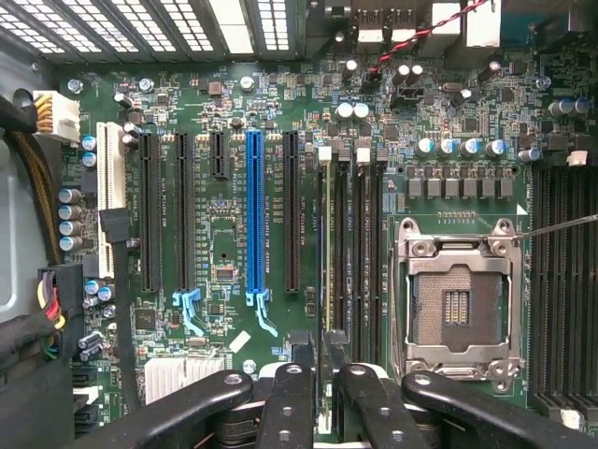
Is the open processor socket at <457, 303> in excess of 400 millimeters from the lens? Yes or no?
No

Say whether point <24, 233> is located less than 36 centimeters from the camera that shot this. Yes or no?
Yes

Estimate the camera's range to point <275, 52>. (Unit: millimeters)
206 millimeters

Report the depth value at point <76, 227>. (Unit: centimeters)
21.5 centimeters

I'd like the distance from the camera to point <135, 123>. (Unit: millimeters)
214 millimeters

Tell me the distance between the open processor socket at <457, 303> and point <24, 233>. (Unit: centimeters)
24.8 centimeters

